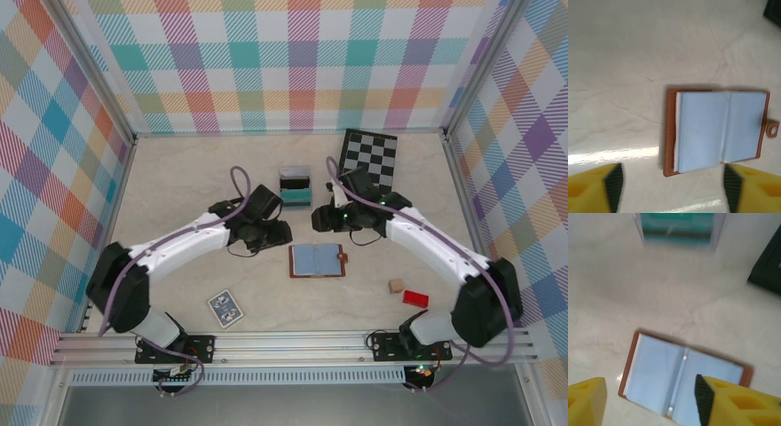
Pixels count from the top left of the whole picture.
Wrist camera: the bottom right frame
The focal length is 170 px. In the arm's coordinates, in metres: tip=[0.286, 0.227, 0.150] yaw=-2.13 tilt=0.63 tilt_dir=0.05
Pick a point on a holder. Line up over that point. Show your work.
Holder: pixel (673, 379)
Spot straight below the gripper: (694, 351)
Error right in the picture ≈ -0.027 m
Error up in the picture ≈ -0.036 m
Picture right, in the arm's axes = (cos(yaw), sin(yaw)) = (cos(-2.13), sin(-2.13)) = (-0.531, -0.848)
Picture up, in the arm's axes = (-sin(yaw), cos(yaw)) = (0.848, -0.531)
Move = error right × picture right + error up × picture up = -0.027 × (-0.531, -0.848) + (-0.036) × (0.848, -0.531) = (-0.016, 0.042) m
New position = tip + move = (0.286, 0.227) + (-0.016, 0.042) = (0.270, 0.269) m
Length of the move = √((-0.016)² + 0.042²) = 0.045 m
Lined up already (within 0.02 m)? 0.045 ≥ 0.02, so no
